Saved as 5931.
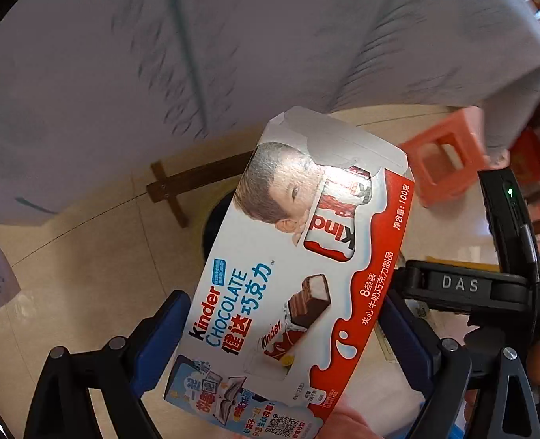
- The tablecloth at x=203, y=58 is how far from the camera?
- 77mm
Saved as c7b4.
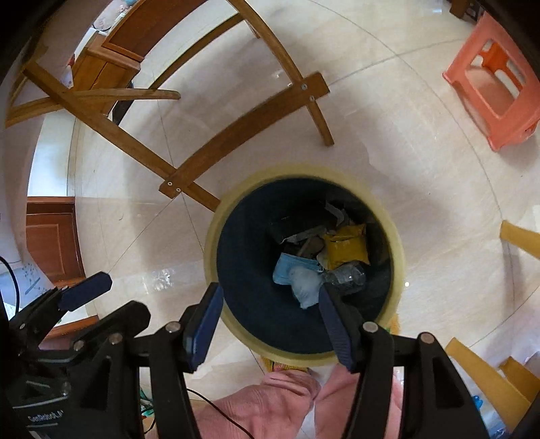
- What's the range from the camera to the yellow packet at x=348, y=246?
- 334mm
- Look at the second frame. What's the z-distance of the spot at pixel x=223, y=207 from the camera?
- 246mm
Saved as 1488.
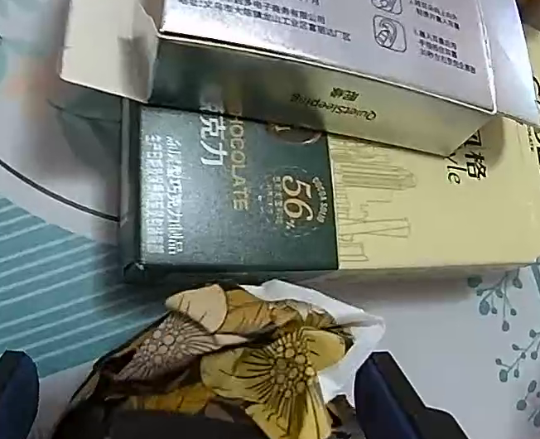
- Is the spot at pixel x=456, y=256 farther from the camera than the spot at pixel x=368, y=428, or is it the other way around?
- the spot at pixel x=456, y=256
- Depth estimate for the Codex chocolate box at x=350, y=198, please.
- 123mm
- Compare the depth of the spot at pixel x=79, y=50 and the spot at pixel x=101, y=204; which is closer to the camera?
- the spot at pixel x=79, y=50
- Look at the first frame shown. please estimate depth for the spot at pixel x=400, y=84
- 132mm
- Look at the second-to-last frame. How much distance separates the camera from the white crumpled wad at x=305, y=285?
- 349mm
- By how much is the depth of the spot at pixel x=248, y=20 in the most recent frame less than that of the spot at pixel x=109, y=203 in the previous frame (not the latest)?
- 789mm
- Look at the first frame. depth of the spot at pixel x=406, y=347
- 70mm
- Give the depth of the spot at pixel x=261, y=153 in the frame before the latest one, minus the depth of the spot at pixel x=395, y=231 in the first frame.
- 401mm
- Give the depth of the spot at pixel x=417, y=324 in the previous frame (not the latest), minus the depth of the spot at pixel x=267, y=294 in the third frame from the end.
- 268mm
